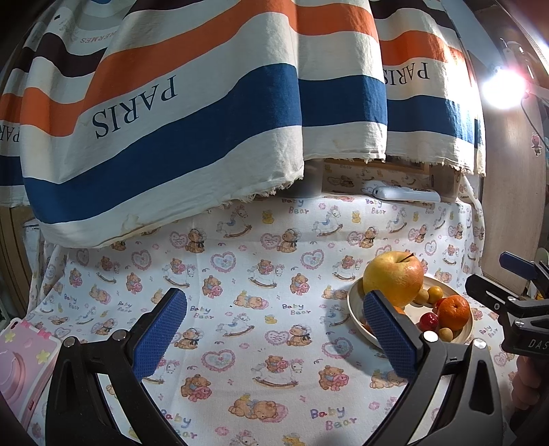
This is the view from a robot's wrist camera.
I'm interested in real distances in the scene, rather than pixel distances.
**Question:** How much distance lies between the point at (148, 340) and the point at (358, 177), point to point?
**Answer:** 17.2 in

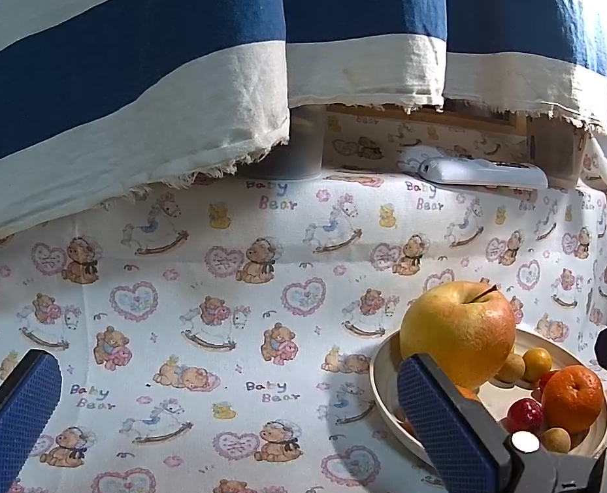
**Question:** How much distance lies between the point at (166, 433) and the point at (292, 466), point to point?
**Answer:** 3.2 in

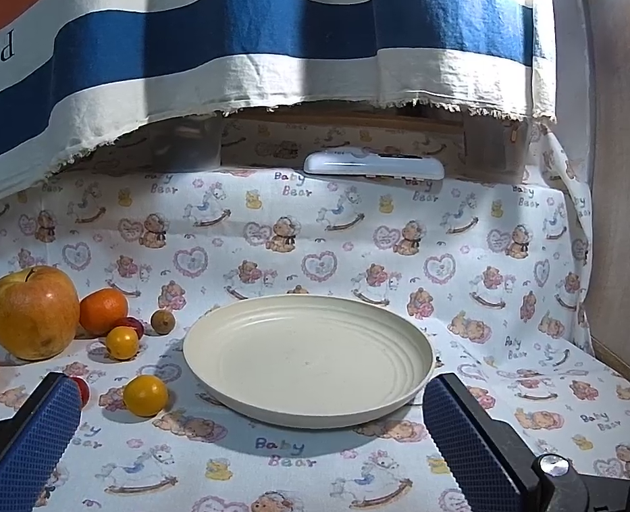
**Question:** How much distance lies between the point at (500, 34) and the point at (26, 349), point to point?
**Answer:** 19.4 in

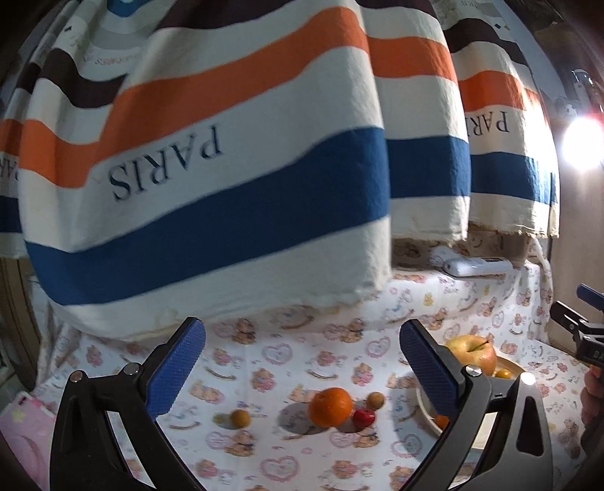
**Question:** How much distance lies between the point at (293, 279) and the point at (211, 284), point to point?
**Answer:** 2.8 in

